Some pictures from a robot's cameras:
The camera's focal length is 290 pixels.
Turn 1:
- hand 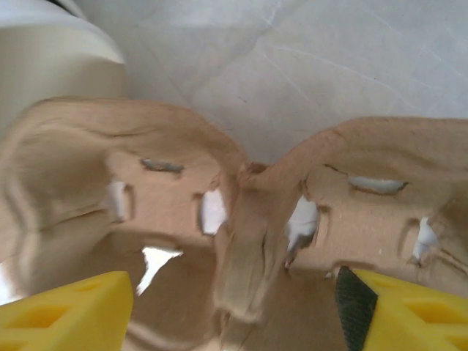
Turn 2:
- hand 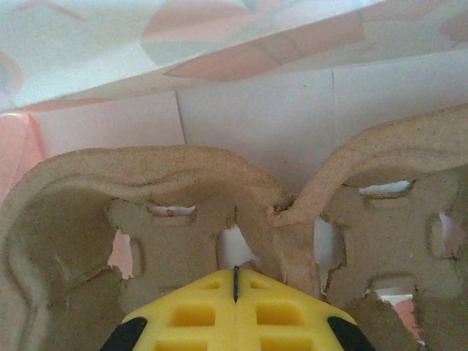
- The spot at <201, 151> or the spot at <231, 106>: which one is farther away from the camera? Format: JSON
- {"estimate": "spot at <231, 106>"}
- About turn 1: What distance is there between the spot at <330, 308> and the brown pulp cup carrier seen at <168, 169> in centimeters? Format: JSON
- {"estimate_cm": 9.7}
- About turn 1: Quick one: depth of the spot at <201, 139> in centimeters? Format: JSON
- {"estimate_cm": 9.3}
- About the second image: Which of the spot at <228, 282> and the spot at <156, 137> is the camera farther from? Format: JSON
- {"estimate": "spot at <156, 137>"}
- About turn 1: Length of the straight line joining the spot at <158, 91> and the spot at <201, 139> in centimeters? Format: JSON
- {"estimate_cm": 5.7}
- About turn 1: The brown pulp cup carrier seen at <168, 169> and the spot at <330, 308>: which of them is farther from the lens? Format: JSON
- {"estimate": "brown pulp cup carrier seen at <168, 169>"}
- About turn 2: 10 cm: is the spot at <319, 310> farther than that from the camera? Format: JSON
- {"estimate": false}
